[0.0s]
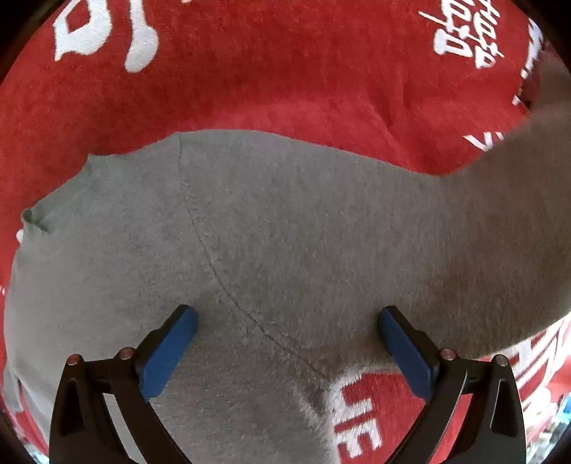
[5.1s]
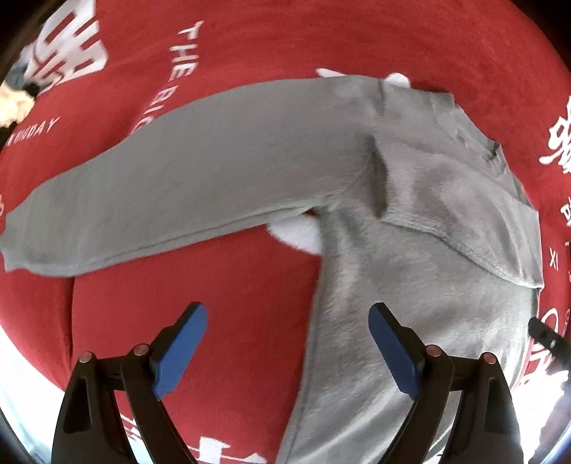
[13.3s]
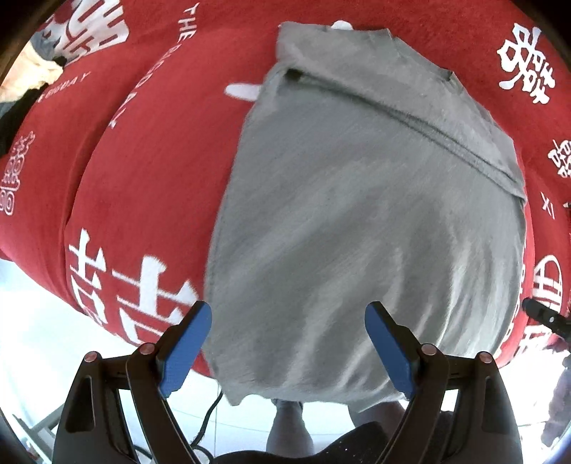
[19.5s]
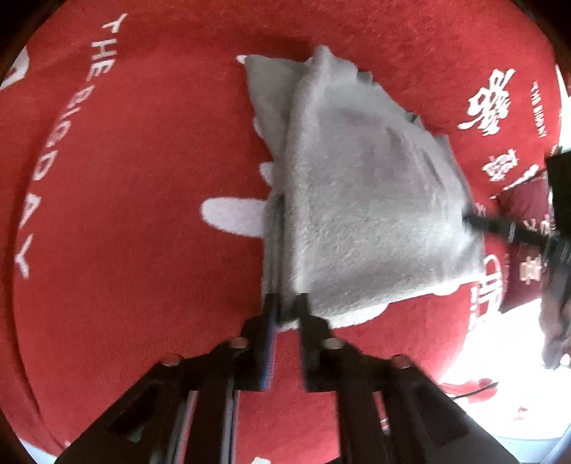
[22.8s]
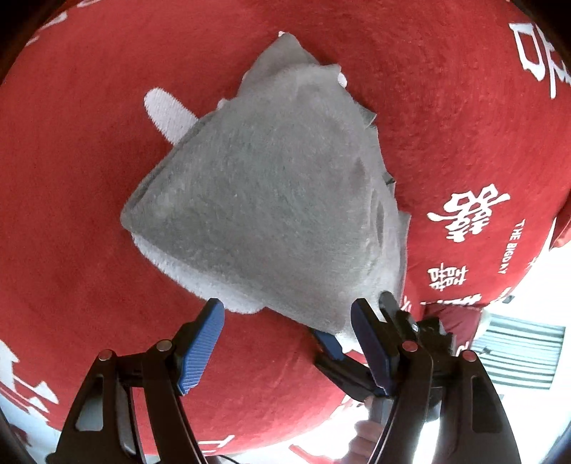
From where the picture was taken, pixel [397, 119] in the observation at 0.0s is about 187 mm away.
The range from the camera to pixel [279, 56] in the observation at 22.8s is 168 mm.
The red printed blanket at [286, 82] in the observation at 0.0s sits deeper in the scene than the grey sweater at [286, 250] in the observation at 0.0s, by 35 mm.
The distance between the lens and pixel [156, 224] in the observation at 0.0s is 139 mm.
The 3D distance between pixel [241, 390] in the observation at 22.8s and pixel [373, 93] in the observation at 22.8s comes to 373 mm.
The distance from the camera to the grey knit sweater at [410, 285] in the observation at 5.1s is 148 mm.
